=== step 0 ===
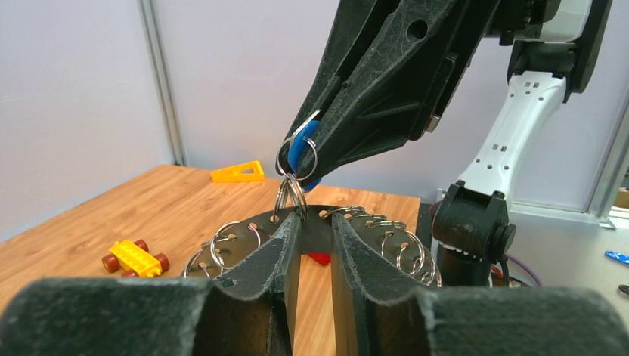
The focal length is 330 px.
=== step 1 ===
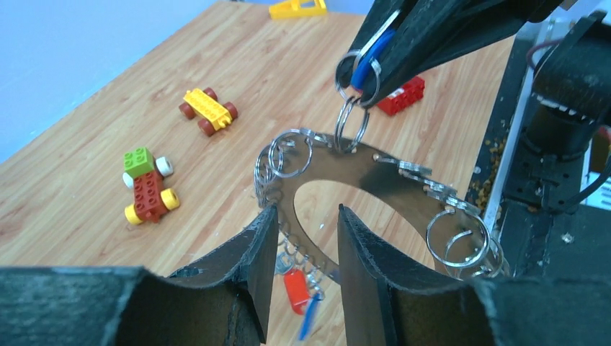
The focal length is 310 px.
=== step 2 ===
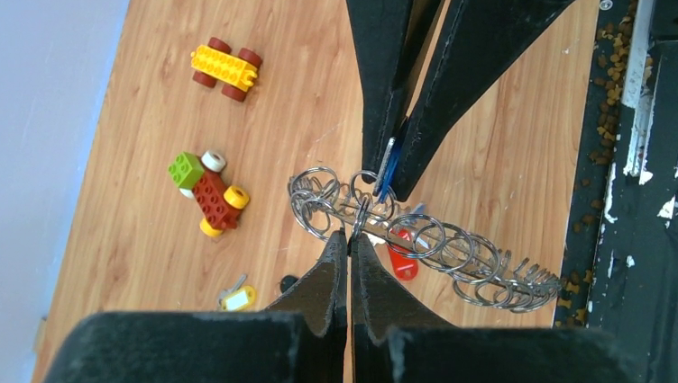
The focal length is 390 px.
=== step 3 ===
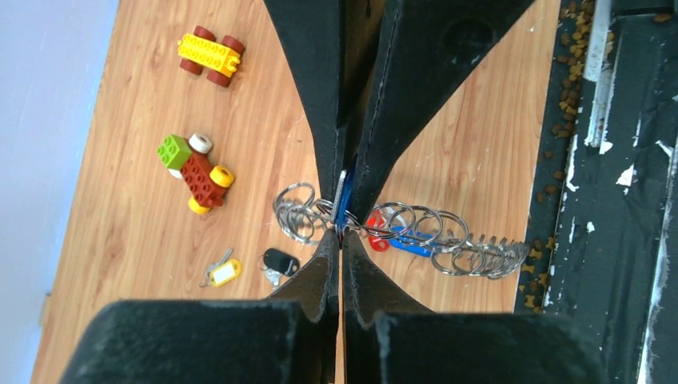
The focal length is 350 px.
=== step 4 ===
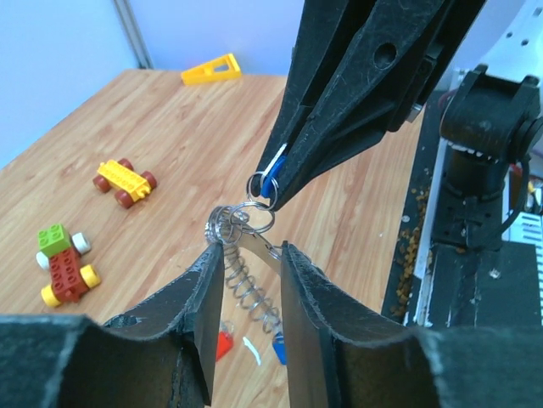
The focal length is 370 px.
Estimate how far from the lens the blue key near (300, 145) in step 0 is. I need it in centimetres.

~13.7 cm

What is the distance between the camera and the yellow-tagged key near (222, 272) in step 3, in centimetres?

~41.0 cm

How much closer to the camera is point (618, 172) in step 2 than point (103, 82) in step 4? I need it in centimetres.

56.5 cm

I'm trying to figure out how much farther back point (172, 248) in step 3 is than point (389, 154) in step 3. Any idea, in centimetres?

~37.6 cm

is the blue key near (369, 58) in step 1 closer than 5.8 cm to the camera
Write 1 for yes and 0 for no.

0

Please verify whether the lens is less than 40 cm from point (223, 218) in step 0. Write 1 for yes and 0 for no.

0

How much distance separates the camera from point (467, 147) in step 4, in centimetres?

~39.6 cm

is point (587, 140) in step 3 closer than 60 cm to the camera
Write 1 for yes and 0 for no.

1

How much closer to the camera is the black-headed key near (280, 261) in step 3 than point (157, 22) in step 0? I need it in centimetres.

44.7 cm

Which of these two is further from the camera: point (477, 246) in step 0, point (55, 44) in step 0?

point (55, 44) in step 0

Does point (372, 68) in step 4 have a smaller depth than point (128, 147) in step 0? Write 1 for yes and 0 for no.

1

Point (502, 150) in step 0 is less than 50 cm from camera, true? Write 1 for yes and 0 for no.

1

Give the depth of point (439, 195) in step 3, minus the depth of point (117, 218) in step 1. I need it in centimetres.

-10.7 cm

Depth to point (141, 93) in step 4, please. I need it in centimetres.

~78.9 cm

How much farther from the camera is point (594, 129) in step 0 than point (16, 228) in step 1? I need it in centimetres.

14.0 cm

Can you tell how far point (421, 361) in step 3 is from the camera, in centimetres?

~3.1 cm

